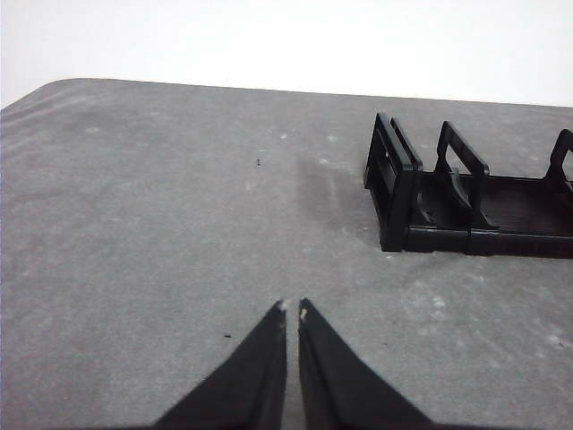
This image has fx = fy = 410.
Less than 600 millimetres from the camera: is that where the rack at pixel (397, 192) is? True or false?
true

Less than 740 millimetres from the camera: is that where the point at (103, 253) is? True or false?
true

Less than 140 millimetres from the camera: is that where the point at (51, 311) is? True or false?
false

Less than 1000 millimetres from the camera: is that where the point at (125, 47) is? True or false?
true

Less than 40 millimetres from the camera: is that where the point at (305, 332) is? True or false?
false

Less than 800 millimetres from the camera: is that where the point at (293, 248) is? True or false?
true

